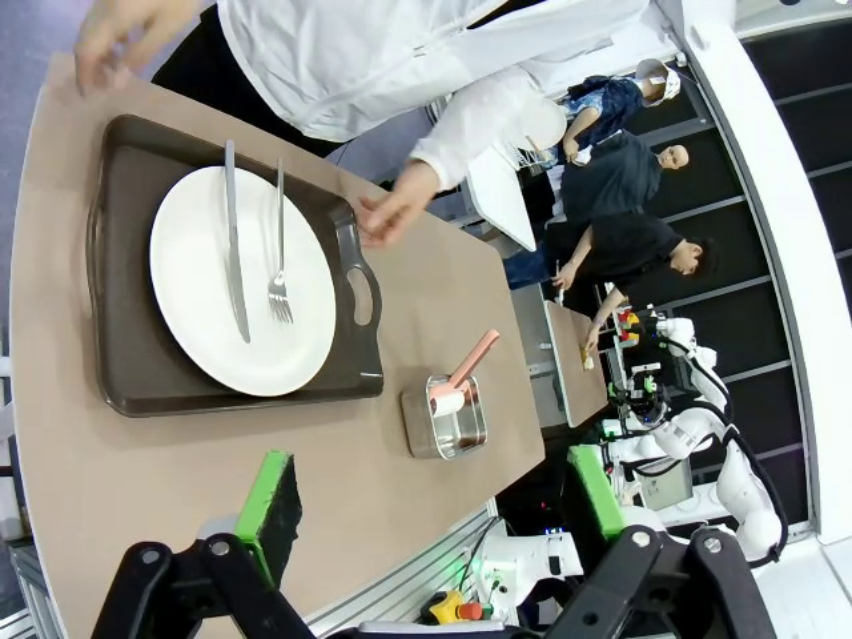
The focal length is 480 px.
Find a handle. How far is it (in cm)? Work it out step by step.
Location: (493, 336)
Edge pixels: (452, 385), (496, 330)
Size in pixels = √((496 - 452)² + (385 - 330)²) = 70 px
Real size ≈ 10.8 cm
Depth = focal length · real size / size in pixels = 480 · 10.8 / 70 = 74.1 cm
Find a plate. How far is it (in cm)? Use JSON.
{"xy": [285, 353], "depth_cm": 51.1}
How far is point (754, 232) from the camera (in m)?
3.513
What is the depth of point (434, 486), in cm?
73.2
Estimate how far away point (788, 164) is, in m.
3.148
